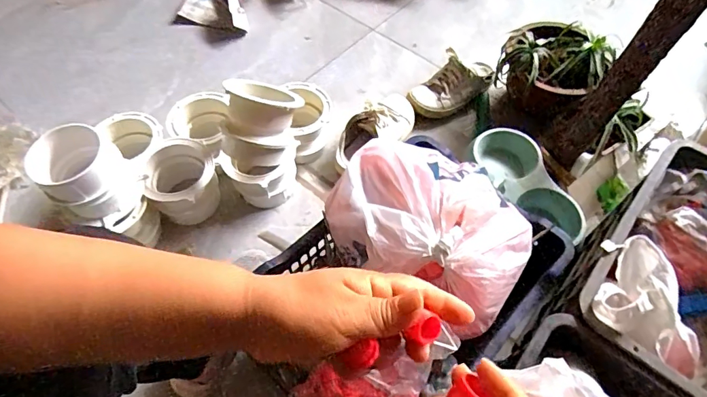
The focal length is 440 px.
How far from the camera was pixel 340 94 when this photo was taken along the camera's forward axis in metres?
1.082

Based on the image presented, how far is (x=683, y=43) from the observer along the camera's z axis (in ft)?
3.601

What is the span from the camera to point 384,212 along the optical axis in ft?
1.771

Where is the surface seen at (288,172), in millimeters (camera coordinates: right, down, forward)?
(-126, -51, 848)

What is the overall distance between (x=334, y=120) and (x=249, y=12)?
1.476 feet

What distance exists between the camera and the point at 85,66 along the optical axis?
1160mm

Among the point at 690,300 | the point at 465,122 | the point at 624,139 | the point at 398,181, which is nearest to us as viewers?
the point at 398,181

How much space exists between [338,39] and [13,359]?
1.121 metres

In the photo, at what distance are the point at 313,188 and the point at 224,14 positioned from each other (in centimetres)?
60.8

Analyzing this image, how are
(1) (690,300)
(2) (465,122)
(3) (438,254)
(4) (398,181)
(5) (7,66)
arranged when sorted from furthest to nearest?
1. (5) (7,66)
2. (2) (465,122)
3. (1) (690,300)
4. (4) (398,181)
5. (3) (438,254)

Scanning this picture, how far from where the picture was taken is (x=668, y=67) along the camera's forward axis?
1059 millimetres

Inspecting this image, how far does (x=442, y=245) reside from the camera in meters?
0.489

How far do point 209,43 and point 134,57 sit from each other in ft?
0.633

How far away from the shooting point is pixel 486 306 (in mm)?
519

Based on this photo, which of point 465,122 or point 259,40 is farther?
point 259,40

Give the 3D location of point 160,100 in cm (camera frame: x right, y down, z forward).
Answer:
(-48.2, -24.3, 109.2)

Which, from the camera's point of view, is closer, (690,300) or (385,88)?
(690,300)

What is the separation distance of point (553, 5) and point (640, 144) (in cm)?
56.2

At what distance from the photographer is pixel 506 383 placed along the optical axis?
0.799ft

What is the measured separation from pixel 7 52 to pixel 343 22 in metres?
0.938

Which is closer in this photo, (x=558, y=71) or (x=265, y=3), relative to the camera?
(x=558, y=71)

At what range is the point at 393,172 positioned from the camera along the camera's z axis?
579 mm

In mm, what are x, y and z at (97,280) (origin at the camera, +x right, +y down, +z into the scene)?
(-155, 50, 265)
